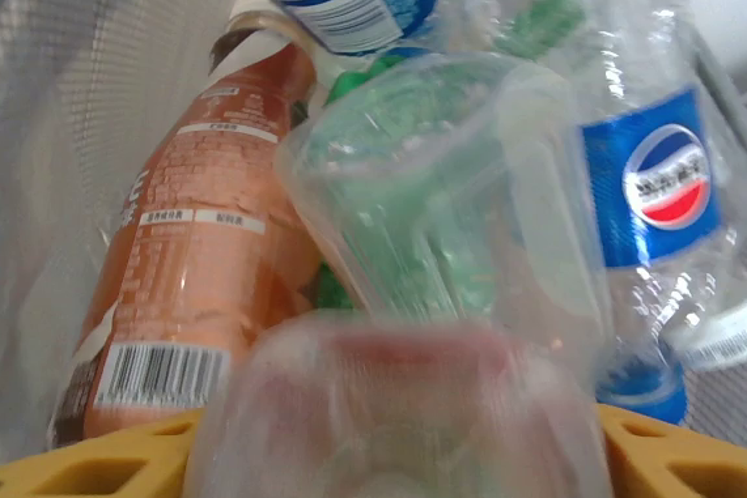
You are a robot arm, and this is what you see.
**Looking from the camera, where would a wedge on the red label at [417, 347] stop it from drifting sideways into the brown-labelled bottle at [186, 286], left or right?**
Left

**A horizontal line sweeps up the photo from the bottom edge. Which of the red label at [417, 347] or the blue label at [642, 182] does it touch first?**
The red label

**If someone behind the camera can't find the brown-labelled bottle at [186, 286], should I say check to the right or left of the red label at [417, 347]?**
Left

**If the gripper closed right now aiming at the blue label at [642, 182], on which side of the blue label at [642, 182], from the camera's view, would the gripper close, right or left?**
Left

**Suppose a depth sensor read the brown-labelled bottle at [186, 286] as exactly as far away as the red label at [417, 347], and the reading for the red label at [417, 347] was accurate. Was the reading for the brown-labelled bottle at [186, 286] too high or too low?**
Too low

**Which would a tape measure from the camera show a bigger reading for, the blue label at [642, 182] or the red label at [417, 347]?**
The blue label

